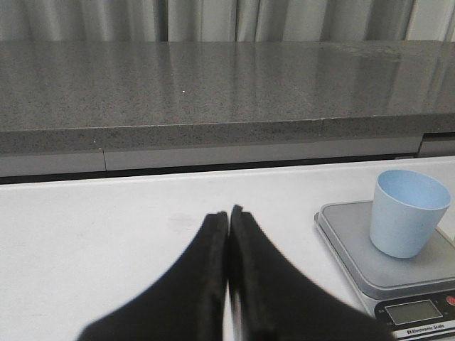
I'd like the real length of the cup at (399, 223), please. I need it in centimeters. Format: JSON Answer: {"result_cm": 9.9}
